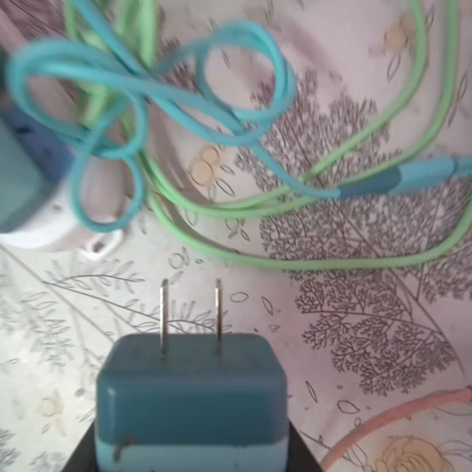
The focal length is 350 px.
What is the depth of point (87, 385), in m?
0.154
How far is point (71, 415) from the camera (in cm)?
15.4
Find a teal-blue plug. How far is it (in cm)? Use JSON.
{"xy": [190, 394], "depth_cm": 7.0}
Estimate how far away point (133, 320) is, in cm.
15.3
